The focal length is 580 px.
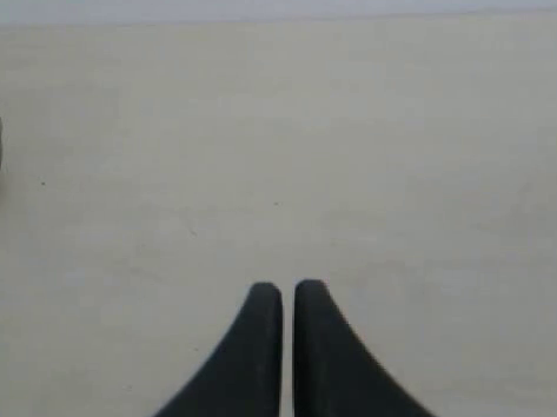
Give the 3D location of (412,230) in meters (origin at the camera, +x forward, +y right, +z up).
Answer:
(0.382, 0.088, -0.014)

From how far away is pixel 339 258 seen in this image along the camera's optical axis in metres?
0.37

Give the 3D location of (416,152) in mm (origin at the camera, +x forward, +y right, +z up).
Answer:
(446, 107, 43)

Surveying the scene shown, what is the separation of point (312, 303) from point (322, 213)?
0.30 m

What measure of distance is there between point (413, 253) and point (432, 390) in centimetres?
9.4

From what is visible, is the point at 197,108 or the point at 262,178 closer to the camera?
the point at 262,178

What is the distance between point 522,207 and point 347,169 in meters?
0.12

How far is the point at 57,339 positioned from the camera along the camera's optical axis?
0.34 meters

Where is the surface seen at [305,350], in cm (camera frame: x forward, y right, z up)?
(9.2, 0.4, -2.2)

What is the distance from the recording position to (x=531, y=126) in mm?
460

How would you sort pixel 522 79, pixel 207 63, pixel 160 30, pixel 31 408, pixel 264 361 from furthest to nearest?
pixel 160 30 > pixel 207 63 > pixel 522 79 > pixel 31 408 > pixel 264 361

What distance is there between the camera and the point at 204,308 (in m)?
0.35

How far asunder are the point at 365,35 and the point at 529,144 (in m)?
0.24

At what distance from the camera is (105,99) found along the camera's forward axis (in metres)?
0.55

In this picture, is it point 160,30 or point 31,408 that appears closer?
point 31,408

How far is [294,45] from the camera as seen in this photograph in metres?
0.61

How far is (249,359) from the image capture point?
0.09m

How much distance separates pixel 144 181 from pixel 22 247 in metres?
0.10

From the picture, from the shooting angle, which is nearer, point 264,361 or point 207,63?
point 264,361

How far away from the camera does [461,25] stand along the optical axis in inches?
24.30

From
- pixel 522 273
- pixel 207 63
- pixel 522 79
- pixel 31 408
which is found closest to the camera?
pixel 31 408

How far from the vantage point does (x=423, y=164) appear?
434mm

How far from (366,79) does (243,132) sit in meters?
0.14
